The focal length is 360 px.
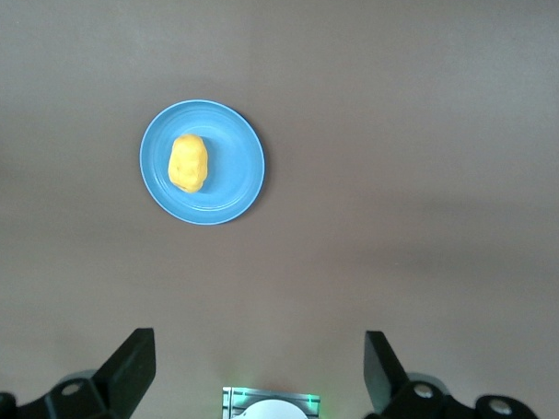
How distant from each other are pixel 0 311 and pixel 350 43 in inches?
31.42

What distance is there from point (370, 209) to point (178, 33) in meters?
0.405

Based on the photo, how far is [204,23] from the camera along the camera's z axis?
52.6cm

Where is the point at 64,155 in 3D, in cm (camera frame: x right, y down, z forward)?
(-35.9, -9.1, 59.7)

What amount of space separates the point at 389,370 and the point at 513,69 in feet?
1.871

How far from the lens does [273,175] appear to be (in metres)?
0.584

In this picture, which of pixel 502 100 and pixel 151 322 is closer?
pixel 502 100

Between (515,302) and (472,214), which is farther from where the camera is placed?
(515,302)

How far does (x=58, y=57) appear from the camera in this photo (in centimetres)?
55.3

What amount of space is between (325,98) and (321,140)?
6.5cm

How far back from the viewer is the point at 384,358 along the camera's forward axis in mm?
122

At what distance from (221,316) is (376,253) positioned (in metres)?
0.306

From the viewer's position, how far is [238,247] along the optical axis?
0.624 meters

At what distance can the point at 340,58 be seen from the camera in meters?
0.527

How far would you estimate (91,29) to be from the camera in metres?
0.538

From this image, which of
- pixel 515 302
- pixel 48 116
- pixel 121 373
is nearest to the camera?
pixel 121 373

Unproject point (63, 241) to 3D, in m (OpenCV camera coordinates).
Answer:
(-0.388, 0.058, 0.642)

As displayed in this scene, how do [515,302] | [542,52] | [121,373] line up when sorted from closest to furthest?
1. [121,373]
2. [542,52]
3. [515,302]

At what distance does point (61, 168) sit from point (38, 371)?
0.436 metres

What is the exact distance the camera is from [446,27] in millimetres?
506

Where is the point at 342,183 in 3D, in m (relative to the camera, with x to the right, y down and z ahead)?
(0.102, -0.042, 0.580)

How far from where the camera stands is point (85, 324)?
2.264ft
